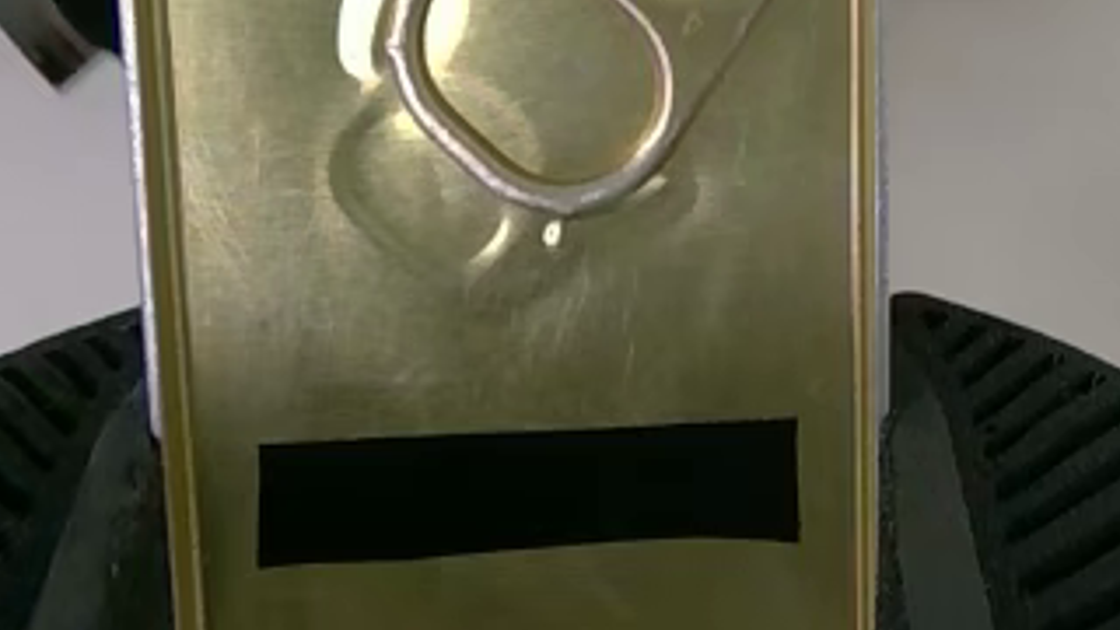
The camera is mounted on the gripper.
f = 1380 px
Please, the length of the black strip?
At full length, the black strip measures close to 4.0 cm.

